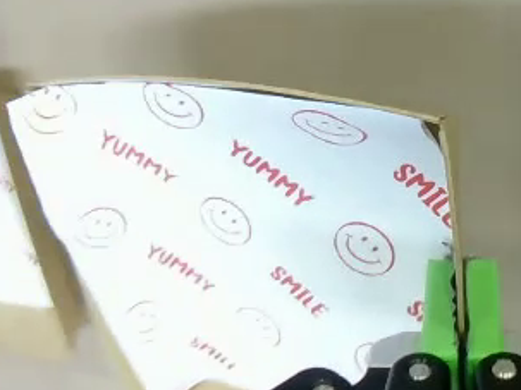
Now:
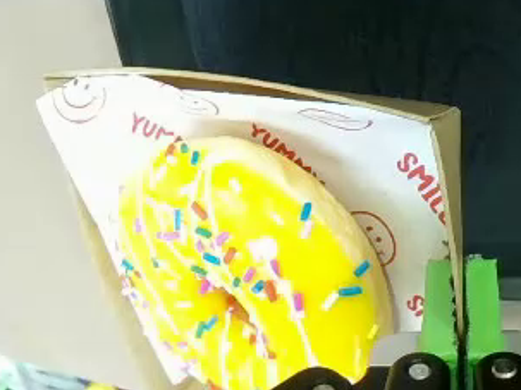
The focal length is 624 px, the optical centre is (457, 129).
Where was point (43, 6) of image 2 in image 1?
[467, 40]
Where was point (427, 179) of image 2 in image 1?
moved
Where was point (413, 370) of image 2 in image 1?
on the gripper
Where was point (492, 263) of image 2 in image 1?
on the gripper
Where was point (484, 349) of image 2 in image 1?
on the gripper
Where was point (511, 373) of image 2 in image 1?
on the gripper
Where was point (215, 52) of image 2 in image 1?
out of view
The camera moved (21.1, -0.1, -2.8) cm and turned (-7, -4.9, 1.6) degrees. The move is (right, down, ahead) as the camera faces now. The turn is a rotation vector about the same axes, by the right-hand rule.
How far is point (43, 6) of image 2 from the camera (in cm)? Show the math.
Match in image 1: (467, 40)
Lens distortion: too large to triangulate
Depth by eye ≈ 24.0 cm
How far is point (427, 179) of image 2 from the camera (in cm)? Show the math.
Match in image 1: it moved, so can't triangulate
Depth by eye ≈ 14.0 cm
